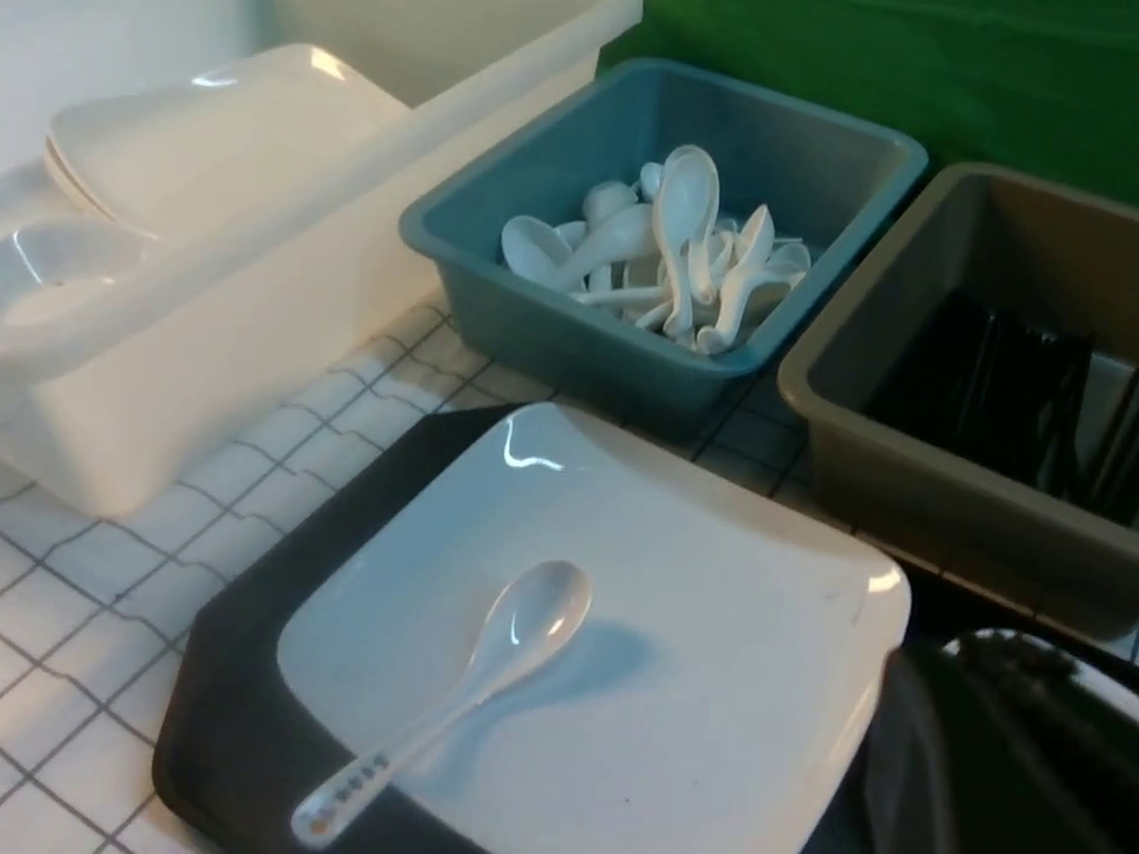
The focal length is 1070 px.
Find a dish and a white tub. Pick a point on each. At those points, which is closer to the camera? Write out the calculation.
Dish: at (177, 155), depth ≈ 76.8 cm
White tub: at (97, 393), depth ≈ 48.0 cm
Comparison: 48.0 < 76.8
Closer to the camera: white tub
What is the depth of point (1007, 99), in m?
0.68
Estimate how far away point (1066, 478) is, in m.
0.62
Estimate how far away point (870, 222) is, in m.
0.65
